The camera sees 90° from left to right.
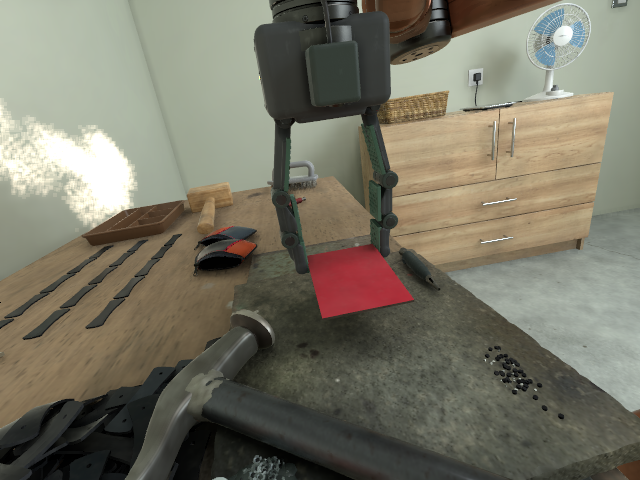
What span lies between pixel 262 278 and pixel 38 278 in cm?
45.9

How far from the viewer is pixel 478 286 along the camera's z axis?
1562 millimetres

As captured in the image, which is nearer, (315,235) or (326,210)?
(315,235)

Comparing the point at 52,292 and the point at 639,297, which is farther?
the point at 639,297

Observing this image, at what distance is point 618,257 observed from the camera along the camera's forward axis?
1.628m

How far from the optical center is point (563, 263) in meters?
1.648

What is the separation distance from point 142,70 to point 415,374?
179.8cm

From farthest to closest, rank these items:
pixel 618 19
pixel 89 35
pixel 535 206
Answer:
pixel 618 19 > pixel 535 206 > pixel 89 35

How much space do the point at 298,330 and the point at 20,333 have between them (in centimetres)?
37.9

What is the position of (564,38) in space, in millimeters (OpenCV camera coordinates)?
(1113, -918, 1445)

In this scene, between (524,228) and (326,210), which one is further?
(524,228)

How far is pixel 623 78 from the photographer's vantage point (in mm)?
1856

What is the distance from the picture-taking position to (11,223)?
674 mm

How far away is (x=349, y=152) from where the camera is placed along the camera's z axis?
182.1 cm

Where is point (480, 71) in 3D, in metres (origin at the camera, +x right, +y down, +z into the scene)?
(0.881, -0.925, 1.743)

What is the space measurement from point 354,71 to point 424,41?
341 mm

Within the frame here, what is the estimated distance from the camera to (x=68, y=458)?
223 millimetres

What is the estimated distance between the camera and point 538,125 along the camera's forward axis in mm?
1461

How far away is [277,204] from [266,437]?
17.0cm

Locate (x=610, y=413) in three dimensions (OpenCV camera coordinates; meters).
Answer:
(0.163, 0.098, 0.179)

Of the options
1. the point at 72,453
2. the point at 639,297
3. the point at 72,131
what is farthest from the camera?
the point at 639,297

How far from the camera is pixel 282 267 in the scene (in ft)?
1.498

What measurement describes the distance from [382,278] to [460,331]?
0.075 m
